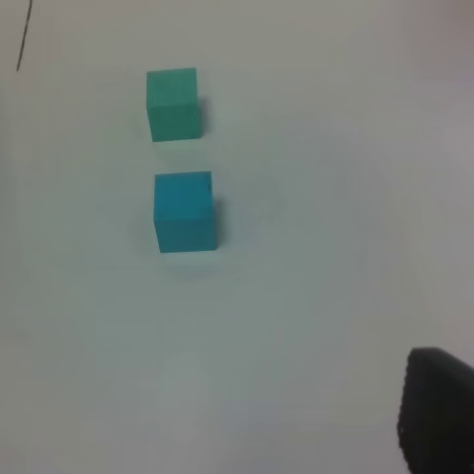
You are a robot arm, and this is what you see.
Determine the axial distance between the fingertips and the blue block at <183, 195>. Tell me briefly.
26.4 centimeters.
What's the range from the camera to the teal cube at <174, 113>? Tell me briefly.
It's about 44.3 centimeters away.
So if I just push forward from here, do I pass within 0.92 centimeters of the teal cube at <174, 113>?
no
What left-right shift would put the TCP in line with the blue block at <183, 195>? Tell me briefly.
Just about 2.0 centimeters to the right.
